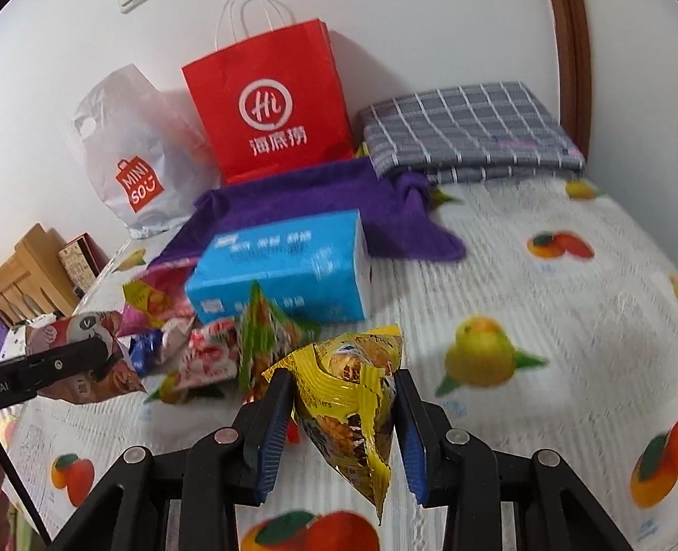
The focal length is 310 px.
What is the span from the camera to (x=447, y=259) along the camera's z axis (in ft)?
0.94

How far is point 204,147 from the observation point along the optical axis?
1.681 feet

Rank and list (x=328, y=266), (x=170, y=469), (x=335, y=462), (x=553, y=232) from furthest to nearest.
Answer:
1. (x=553, y=232)
2. (x=328, y=266)
3. (x=335, y=462)
4. (x=170, y=469)

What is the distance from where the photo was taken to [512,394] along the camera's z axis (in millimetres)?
171

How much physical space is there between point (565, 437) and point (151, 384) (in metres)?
0.34

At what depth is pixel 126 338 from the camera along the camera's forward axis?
1.019ft

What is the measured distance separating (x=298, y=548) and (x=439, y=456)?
13.6 cm

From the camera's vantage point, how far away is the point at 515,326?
21.2 centimetres

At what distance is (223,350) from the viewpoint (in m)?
0.24

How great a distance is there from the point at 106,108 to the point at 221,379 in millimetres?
477

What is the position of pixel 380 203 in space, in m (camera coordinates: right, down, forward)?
(0.053, -0.094, 0.394)

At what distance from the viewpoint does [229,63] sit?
1.232 feet

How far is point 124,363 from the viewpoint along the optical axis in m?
0.16

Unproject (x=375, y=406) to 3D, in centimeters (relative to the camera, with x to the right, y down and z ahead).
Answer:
(1.1, 3.8, 8.4)

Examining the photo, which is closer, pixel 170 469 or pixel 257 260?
pixel 170 469

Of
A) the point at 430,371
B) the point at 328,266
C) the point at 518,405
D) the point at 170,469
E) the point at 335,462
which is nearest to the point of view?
the point at 170,469

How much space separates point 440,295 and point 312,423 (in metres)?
0.19

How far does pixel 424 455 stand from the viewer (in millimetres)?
65

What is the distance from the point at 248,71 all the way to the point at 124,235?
59.9 centimetres

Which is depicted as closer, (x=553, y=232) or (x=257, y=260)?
(x=257, y=260)

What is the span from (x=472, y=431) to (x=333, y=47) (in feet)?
1.95

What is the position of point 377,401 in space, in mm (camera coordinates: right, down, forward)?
(11, 36, 85)
